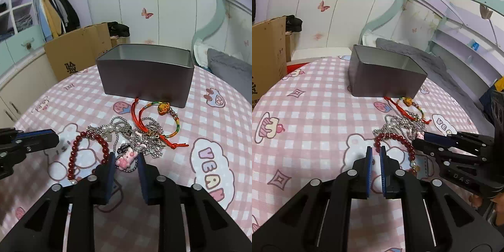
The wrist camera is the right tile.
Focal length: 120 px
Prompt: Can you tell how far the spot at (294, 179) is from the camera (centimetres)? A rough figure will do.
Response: 10 cm, roughly.

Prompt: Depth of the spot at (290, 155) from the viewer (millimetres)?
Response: I'd estimate 111 mm.

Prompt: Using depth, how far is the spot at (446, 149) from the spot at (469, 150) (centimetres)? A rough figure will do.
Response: I'd say 5 cm.

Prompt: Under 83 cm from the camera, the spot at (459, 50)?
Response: No

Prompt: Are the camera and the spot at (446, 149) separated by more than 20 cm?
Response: No

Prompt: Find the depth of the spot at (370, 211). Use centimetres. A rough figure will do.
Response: I'd say 11 cm.

